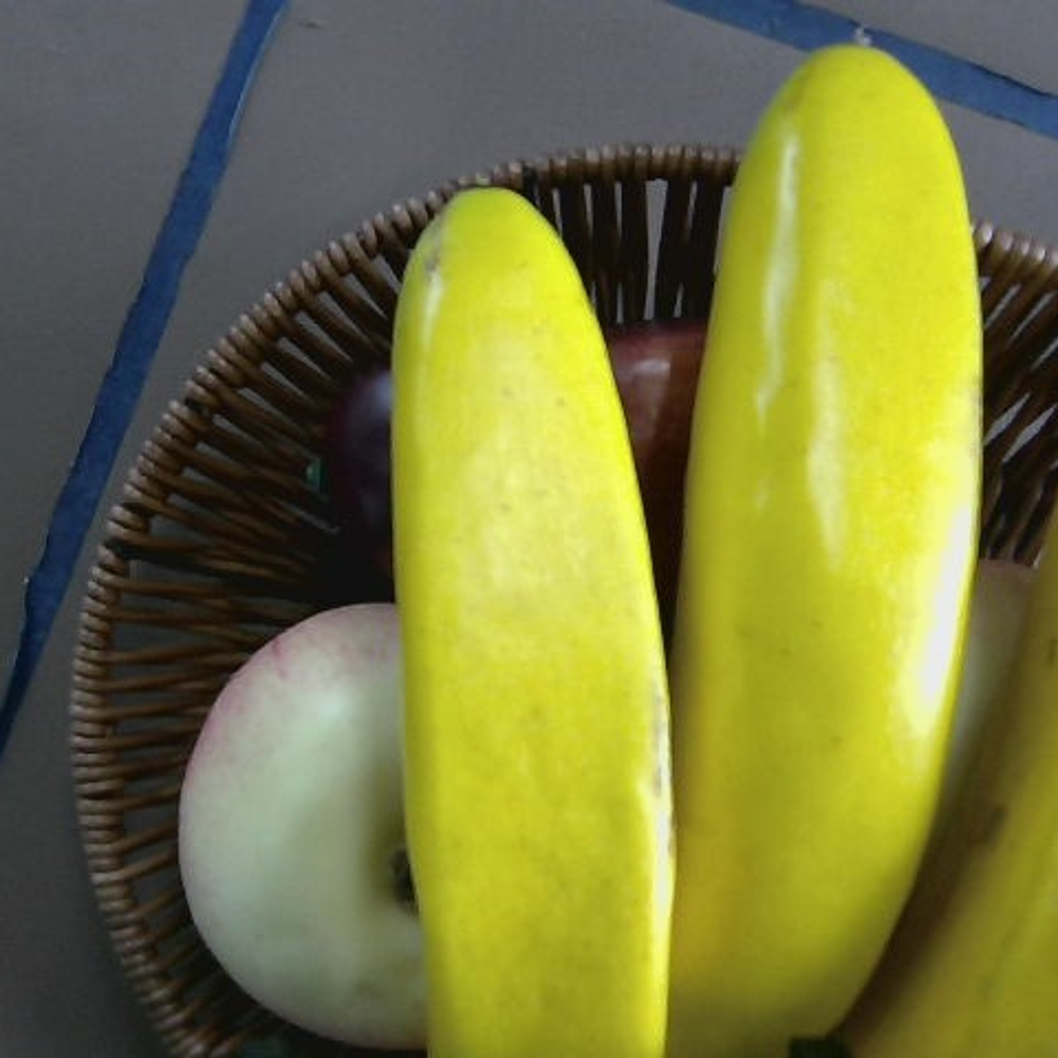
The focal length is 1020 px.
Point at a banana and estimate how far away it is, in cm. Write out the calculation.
Position in the image: (536, 739)
Edges: (402, 628), (658, 619)
Apparent size = sqrt((658 - 402)**2 + (628 - 619)**2) = 256 px
Actual size ~ 3.3 cm
Depth = focal length * actual size / apparent size = 1020 * 3.3 / 256 = 13.1 cm
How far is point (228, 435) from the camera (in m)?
0.211
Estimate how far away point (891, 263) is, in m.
0.149
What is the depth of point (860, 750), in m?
0.137
